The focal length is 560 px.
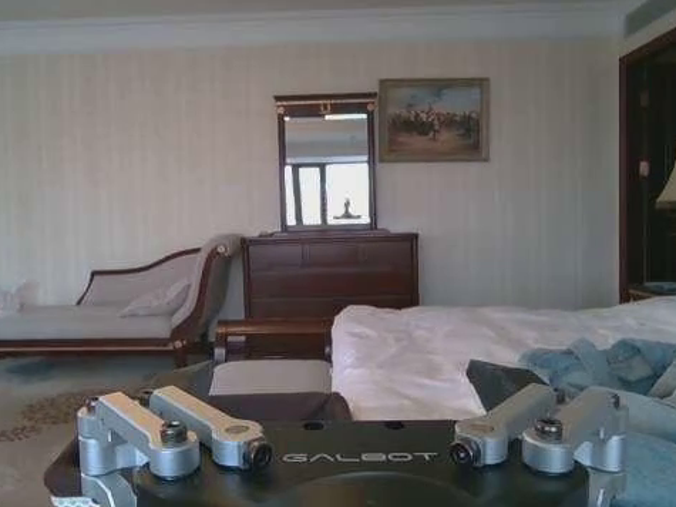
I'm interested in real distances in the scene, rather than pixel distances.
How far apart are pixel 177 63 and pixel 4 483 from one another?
3051 millimetres

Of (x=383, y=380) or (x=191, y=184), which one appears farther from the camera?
(x=191, y=184)

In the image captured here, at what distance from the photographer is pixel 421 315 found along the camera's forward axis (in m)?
2.02

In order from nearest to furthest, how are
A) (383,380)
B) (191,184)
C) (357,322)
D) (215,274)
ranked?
(383,380), (357,322), (215,274), (191,184)

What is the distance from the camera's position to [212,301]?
3.66 m

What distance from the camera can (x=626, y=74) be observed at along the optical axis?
13.384ft

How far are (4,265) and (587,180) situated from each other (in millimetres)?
4443

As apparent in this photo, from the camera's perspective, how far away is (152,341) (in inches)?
136.14

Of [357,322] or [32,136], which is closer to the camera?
[357,322]

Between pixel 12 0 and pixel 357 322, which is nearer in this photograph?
pixel 357 322

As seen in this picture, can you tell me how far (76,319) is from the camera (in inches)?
137.60

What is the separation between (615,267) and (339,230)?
2109 mm

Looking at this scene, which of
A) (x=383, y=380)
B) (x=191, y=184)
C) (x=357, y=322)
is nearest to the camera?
(x=383, y=380)

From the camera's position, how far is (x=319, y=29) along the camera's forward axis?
13.552ft

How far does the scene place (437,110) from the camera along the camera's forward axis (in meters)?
4.18

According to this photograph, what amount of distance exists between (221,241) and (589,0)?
10.416 feet

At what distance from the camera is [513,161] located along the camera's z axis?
4236mm

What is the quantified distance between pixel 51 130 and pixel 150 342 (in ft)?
6.20

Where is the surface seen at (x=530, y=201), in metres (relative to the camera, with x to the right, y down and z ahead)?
(1.435, -0.391, 4.258)

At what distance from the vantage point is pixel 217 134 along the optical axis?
13.600 ft

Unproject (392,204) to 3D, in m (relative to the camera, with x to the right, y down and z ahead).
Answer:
(0.401, -0.370, 4.224)

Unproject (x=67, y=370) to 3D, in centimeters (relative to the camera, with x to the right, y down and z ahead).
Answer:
(-181.0, 78.6, 367.9)

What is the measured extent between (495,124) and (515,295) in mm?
1287
